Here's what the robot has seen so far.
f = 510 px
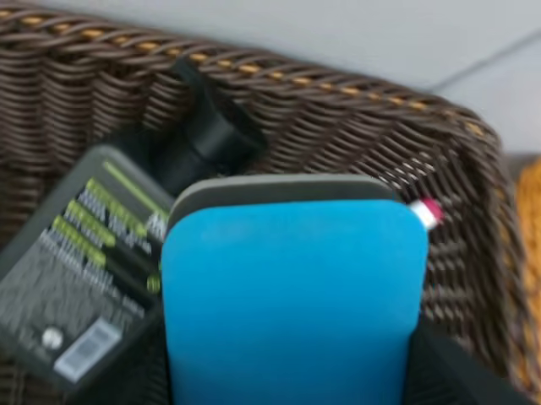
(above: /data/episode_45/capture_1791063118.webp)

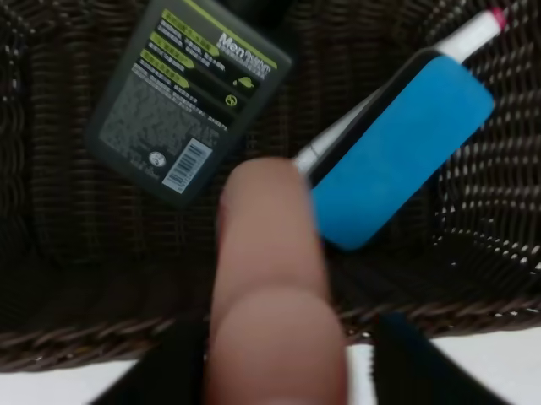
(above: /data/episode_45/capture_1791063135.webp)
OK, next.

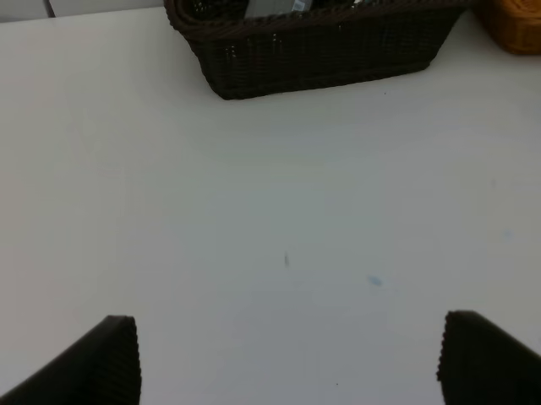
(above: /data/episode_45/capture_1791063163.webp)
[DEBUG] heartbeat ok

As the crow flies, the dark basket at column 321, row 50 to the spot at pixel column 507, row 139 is 8.4 in.
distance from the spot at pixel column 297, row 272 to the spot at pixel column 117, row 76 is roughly 13.0 in
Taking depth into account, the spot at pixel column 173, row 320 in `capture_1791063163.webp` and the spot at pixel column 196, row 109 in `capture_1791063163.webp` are 9.9 in apart.
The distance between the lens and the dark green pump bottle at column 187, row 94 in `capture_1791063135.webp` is 8.3 in.
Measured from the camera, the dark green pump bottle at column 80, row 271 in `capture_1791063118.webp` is 7.3 in away.
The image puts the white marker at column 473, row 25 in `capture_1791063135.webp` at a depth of 10.1 in.
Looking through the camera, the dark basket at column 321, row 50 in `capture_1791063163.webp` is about 20.3 in away.
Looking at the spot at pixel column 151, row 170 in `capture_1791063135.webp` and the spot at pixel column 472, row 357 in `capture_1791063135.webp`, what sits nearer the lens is the spot at pixel column 151, row 170 in `capture_1791063135.webp`.
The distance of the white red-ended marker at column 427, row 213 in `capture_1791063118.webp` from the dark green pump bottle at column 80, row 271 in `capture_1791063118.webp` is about 6.5 in.
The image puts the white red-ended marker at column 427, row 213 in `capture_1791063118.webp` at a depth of 10.2 in.
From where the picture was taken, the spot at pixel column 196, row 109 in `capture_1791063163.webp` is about 22.1 in away.
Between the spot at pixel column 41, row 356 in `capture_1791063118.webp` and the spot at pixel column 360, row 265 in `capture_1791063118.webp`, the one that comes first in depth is the spot at pixel column 360, row 265 in `capture_1791063118.webp`.
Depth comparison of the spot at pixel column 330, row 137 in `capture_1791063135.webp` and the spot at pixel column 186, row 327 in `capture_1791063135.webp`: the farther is the spot at pixel column 330, row 137 in `capture_1791063135.webp`.
